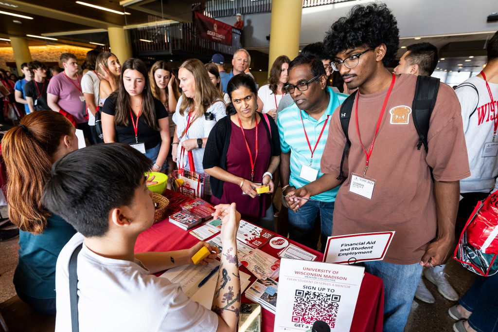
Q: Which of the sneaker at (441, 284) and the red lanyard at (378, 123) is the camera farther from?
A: The sneaker
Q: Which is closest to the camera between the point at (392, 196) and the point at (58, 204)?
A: The point at (58, 204)
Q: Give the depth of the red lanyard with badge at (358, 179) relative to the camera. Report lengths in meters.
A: 1.020 metres
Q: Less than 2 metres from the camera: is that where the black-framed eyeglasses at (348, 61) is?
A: Yes
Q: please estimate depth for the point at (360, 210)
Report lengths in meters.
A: 1.029 metres
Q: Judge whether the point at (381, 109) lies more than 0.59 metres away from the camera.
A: Yes
